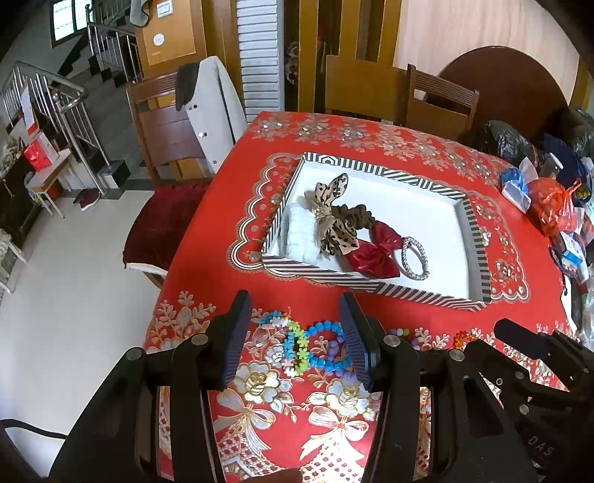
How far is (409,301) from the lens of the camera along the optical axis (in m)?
0.270

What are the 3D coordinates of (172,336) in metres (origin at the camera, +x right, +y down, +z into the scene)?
(-0.151, 0.116, 0.240)

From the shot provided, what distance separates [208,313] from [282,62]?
1.154 meters

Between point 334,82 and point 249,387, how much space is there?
1.078 m

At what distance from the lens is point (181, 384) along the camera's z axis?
0.055 meters

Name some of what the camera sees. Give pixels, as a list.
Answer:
- blue bead bracelet (327,345)

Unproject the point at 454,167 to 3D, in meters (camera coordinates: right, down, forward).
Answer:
(0.416, -0.197, 0.466)

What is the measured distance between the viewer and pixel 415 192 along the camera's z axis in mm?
382

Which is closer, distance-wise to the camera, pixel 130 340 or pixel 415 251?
pixel 415 251

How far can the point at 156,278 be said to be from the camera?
2.898 feet

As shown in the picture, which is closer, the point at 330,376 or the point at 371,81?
the point at 330,376

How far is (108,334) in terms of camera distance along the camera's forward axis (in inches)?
34.34

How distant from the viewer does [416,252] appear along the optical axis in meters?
0.312

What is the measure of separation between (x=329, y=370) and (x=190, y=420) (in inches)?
8.03

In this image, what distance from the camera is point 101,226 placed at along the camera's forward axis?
131.8 centimetres

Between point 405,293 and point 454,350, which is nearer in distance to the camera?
point 454,350

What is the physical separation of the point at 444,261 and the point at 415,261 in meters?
0.057

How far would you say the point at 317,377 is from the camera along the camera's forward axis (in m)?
0.220
